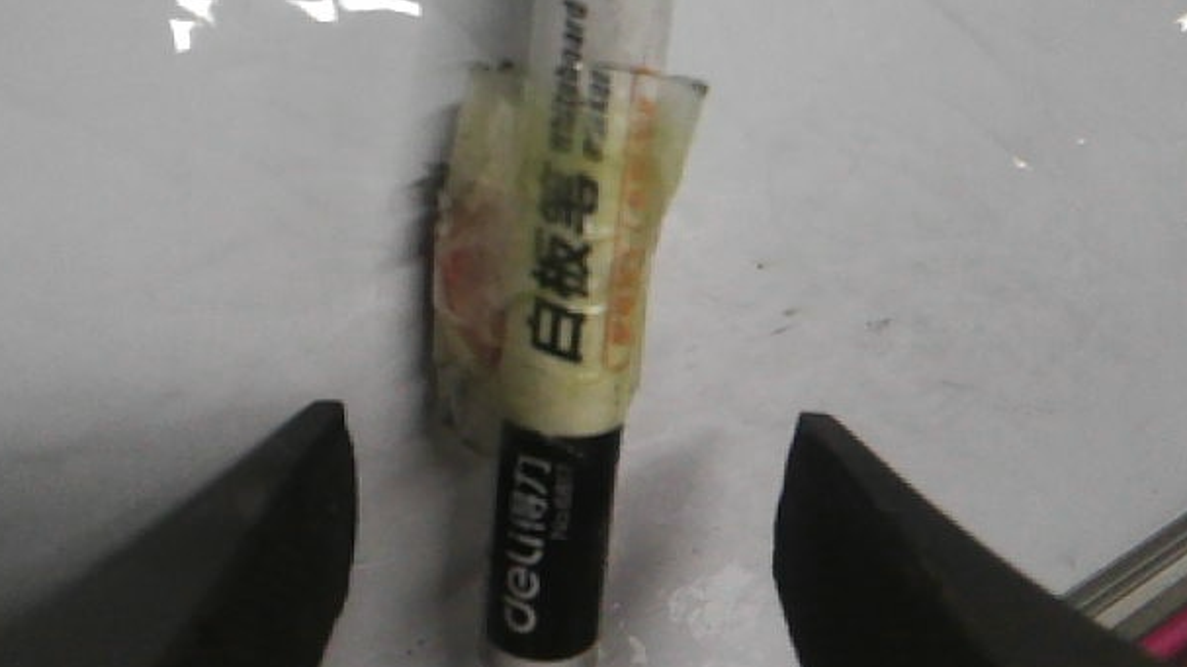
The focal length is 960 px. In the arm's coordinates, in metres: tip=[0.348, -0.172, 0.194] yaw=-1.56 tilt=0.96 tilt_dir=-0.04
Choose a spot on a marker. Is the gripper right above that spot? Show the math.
Marker: pixel (577, 265)
Where the gripper would land: (564, 477)
Error right in the image ≈ -0.003 m
Error up in the image ≈ 0.009 m
Image right, in the arm's axes = (cos(yaw), sin(yaw)) = (cos(-1.56), sin(-1.56)) = (0.011, -1.000)
Image up, in the arm's axes = (-sin(yaw), cos(yaw)) = (1.000, 0.011)
Move = error right × image right + error up × image up = -0.003 × (0.011, -1.000) + 0.009 × (1.000, 0.011) = (0.009, 0.003) m
Target = tip + move = (0.348, -0.172) + (0.009, 0.003) = (0.357, -0.169) m
Length of the move = √(0.009² + 0.003²) = 0.009 m
Lined up (within 0.02 m)? 0.009 < 0.02, so yes
